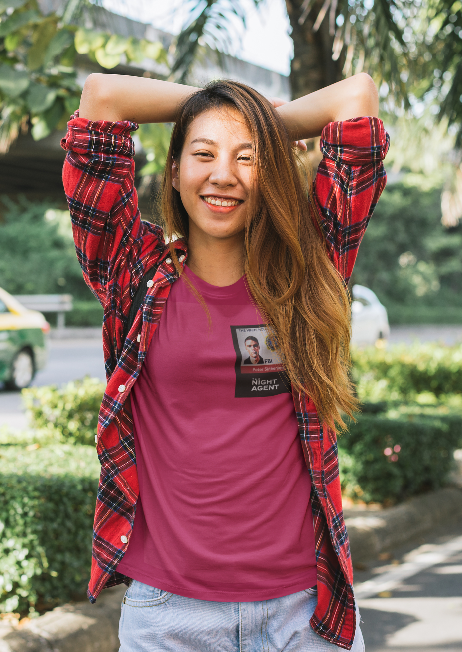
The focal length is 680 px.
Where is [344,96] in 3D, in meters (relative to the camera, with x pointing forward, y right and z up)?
(1.71, 0.29, 0.58)

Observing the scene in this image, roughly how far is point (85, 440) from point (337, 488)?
11.5 ft

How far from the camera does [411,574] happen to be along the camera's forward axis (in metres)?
4.30

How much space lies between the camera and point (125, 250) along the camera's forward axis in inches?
62.8

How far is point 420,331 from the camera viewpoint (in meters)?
31.0

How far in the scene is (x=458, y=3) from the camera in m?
4.90

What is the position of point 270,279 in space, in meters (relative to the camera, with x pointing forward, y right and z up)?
(1.61, 0.09, 0.11)

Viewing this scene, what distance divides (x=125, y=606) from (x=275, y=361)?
62 centimetres

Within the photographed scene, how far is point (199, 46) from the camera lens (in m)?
4.93

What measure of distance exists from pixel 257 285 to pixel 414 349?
26.3 ft

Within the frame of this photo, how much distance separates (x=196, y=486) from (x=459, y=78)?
422 cm

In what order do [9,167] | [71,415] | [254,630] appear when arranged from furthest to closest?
1. [9,167]
2. [71,415]
3. [254,630]

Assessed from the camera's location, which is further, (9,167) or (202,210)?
(9,167)

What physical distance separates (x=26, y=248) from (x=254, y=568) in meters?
21.7

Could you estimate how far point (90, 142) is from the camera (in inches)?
59.8

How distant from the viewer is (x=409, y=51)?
199 inches

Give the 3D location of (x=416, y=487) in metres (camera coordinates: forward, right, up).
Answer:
(5.33, 1.46, -1.27)

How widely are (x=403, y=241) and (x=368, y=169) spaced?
108 feet

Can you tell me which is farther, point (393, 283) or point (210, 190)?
point (393, 283)

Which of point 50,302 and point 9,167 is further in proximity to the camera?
point 50,302

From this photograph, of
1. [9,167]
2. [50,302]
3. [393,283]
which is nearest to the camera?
[9,167]

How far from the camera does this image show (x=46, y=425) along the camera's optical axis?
195 inches

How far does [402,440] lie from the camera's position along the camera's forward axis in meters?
5.15
